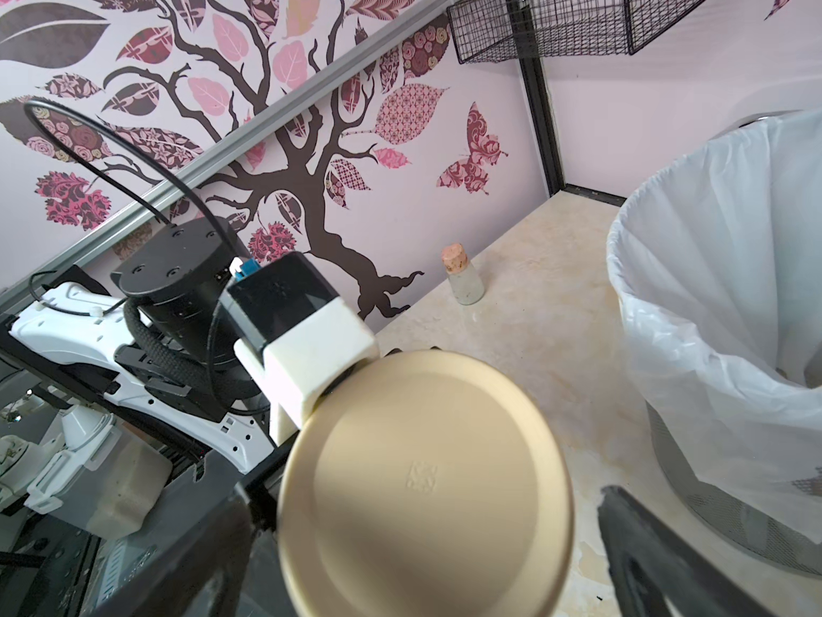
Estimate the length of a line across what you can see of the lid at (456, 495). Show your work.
Physical size ~ 7.7 cm
Edge pixels: (281, 495), (571, 495)
Size in pixels = 571 - 281 = 290 px
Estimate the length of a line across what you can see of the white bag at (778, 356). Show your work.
Physical size ~ 28.4 cm
Edge pixels: (778, 118), (778, 520)
Size in pixels = 520 - 118 = 402 px
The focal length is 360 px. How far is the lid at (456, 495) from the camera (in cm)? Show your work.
Distance from the camera = focal length * physical size / size in pixels = 360 * 7.7 / 290 = 9.6 cm
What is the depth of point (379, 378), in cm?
11.6
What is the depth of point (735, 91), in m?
0.497
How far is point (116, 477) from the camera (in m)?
0.698
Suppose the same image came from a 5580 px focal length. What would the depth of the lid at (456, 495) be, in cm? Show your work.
Distance from the camera = focal length * physical size / size in pixels = 5580 * 7.7 / 290 = 148.2 cm
